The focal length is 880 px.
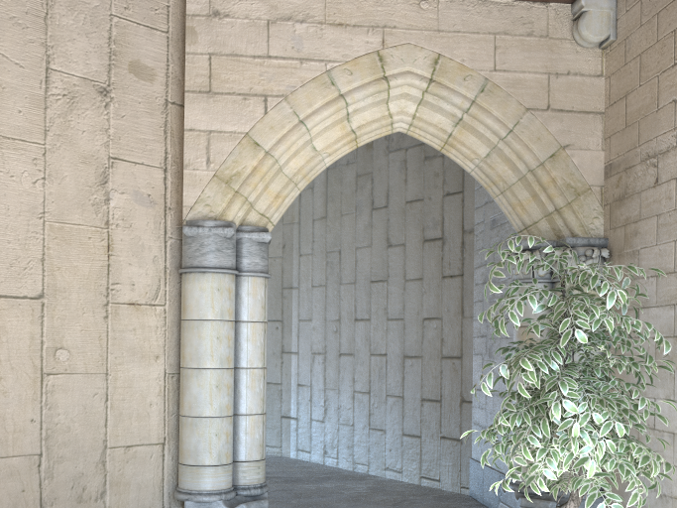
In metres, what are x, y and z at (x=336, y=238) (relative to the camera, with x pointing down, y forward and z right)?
(-0.15, 8.64, -0.02)

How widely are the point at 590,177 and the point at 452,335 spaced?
2.85 meters

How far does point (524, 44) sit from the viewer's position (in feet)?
15.0

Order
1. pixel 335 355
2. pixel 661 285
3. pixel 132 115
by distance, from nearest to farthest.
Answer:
pixel 661 285, pixel 132 115, pixel 335 355

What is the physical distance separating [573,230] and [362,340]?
12.8 feet

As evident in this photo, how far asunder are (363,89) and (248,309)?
1.23 m

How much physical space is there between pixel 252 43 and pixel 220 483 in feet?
7.04

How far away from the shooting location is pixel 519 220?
15.3 feet

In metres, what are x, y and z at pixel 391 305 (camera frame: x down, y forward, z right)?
(0.46, 7.85, 0.47)

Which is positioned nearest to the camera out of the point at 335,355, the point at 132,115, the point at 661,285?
the point at 661,285

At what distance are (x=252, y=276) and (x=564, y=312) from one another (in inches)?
70.5

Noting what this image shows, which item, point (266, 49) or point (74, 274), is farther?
point (266, 49)

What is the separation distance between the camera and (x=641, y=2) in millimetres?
4212

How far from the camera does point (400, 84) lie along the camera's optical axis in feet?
14.7

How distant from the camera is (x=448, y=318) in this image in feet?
23.6

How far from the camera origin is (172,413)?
432 cm

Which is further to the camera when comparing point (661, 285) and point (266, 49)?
point (266, 49)

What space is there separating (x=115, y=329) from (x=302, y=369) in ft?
16.3

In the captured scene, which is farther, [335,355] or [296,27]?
[335,355]

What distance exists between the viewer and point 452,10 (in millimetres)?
4543

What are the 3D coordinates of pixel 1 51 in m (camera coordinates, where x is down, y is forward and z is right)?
(-0.85, 3.81, -1.42)

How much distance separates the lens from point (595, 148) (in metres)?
4.55

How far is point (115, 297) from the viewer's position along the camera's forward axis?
413cm
